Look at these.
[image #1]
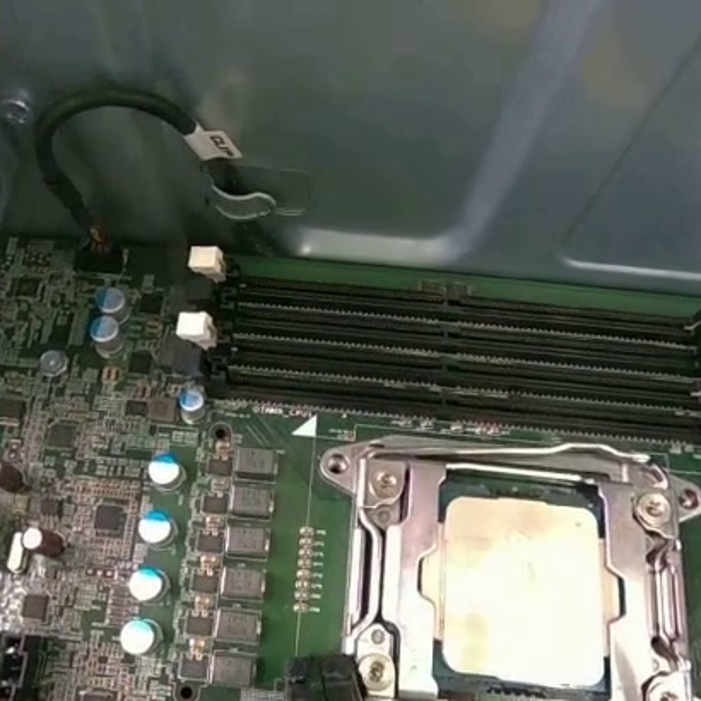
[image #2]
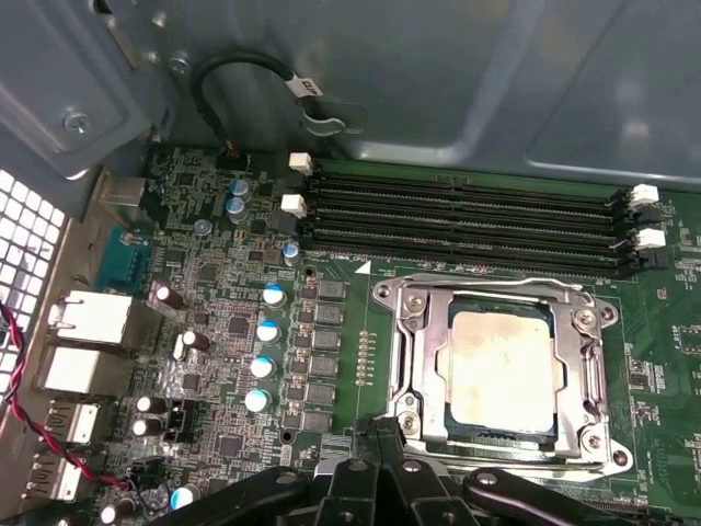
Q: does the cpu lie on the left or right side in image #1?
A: right
